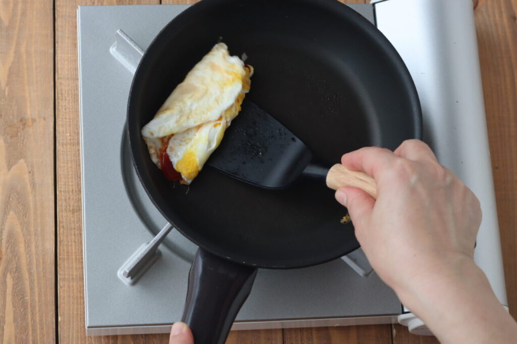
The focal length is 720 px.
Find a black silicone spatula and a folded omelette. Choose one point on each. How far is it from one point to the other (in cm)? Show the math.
Black silicone spatula: pixel (276, 156), depth ≈ 53.8 cm
Folded omelette: pixel (197, 114), depth ≈ 53.2 cm
Gap across the image ≈ 6.6 cm
Depth gap = 53.8 - 53.2 = 0.6 cm
Straight-line distance = √(gap across the image² + depth gap²) = √(6.6² + 0.6²) = 6.6 cm
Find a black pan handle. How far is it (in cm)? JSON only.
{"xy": [215, 296], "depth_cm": 47.7}
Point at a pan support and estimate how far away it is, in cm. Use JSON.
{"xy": [151, 248], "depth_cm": 52.3}
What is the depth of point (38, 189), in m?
0.580
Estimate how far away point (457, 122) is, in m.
0.542
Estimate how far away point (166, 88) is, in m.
0.544
